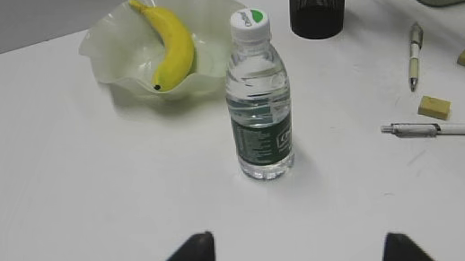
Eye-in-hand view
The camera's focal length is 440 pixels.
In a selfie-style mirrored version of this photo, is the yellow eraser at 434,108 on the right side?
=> no
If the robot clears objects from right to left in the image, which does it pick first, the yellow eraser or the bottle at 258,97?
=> the yellow eraser
